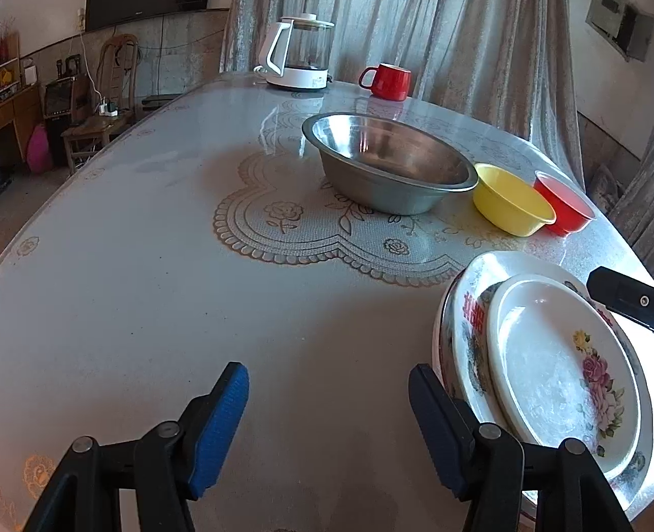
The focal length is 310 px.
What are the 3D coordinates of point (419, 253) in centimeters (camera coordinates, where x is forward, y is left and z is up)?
(24.9, -7.6, 1.1)

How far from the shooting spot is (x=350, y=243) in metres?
0.240

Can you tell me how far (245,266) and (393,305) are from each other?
0.333 feet

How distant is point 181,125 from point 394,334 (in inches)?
15.61

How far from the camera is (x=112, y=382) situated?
0.128 metres

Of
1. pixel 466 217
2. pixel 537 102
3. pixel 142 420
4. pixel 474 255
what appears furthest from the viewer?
pixel 537 102

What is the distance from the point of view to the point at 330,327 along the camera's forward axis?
18.0cm

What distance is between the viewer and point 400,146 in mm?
328

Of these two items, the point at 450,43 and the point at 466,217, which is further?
the point at 450,43

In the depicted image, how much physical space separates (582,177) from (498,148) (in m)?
1.682

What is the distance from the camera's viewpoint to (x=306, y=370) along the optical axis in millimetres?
158

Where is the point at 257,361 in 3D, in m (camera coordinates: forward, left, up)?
(0.157, 0.037, -0.050)

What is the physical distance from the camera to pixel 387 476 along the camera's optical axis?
0.122 m

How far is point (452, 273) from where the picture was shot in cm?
23.7

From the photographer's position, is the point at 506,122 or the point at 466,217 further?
the point at 506,122

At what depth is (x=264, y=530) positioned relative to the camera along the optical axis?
9.5cm

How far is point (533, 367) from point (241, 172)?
0.301 m
